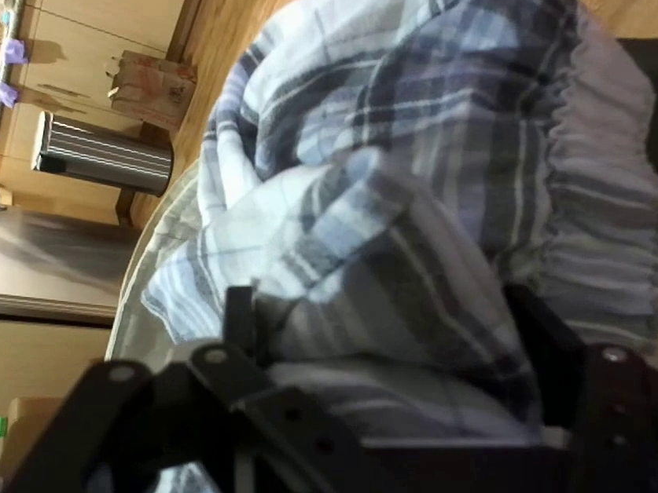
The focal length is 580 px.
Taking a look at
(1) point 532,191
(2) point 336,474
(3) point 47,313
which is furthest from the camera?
(3) point 47,313

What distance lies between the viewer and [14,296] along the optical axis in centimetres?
196.7

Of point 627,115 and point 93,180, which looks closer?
point 627,115

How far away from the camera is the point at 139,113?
8.204ft

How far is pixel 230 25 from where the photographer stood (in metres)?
2.29

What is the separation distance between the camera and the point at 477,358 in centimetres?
14.0

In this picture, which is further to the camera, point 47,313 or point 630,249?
point 47,313

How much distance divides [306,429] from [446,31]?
5.70 inches

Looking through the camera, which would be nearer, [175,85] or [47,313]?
[47,313]

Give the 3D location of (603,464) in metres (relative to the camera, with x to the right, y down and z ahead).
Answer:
(0.039, 0.031, 0.085)

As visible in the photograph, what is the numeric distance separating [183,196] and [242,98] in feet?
0.41

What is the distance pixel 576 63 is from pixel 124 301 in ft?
1.02

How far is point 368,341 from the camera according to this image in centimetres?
13.8

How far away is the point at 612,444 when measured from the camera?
0.09 meters

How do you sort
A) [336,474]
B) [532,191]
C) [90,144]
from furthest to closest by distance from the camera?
[90,144]
[532,191]
[336,474]

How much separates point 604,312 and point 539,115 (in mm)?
60

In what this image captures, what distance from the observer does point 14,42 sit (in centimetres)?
239.6

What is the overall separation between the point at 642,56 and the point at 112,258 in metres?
2.43

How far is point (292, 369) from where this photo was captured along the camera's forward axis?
0.443 ft

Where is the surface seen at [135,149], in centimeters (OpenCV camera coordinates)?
(-86.2, -43.4, 250.9)

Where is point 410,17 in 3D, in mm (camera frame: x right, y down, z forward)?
(29, -82, 212)

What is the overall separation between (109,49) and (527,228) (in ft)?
9.10

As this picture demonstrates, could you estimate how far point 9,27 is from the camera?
2382 millimetres
